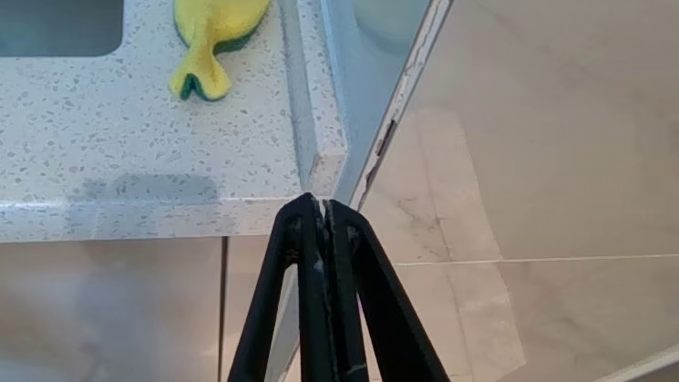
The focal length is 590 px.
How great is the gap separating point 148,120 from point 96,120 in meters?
0.029

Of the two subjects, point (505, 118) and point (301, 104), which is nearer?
point (505, 118)

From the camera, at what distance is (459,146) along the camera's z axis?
256 millimetres

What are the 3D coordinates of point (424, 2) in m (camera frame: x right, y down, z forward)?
(0.026, -0.060, 0.197)

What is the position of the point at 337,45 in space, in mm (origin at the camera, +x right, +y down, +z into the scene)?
(-2, -74, 310)

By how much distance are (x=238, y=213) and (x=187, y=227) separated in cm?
2.9

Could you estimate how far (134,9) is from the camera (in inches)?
14.34

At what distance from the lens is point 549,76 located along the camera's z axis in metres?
0.222

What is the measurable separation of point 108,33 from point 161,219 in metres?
0.149

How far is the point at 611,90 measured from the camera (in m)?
0.230

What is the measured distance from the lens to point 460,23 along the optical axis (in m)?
0.198

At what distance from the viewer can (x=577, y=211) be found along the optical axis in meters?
0.307

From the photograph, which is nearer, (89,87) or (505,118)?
(505,118)

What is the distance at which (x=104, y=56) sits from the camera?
34.0 cm

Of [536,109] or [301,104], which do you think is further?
[301,104]

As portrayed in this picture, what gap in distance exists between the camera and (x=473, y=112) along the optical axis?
0.236 m

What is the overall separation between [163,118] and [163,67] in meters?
0.038

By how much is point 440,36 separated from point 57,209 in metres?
0.204

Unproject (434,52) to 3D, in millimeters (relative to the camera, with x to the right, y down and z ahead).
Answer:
(32, -47, 209)

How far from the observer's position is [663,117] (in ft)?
0.807

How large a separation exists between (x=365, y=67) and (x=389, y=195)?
0.061 metres
